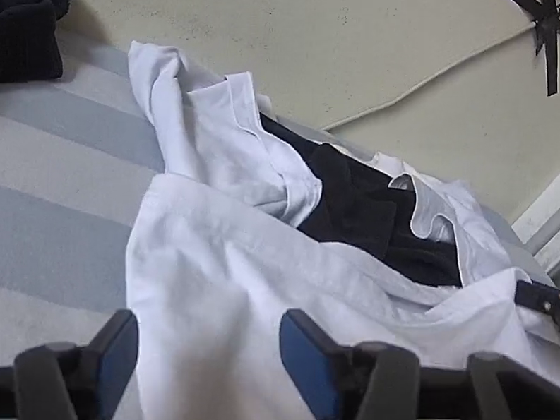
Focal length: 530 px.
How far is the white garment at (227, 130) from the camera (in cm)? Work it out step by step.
True size ≈ 13.2 cm
Endpoints: (133, 90), (304, 164)
Size in pixels = √((304 - 133)² + (164 - 90)²) = 186 px
Distance = focal length × true size / size in pixels = 530 × 13.2 / 186 = 37.6 cm
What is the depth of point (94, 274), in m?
0.242
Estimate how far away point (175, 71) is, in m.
0.377
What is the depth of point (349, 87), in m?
0.528
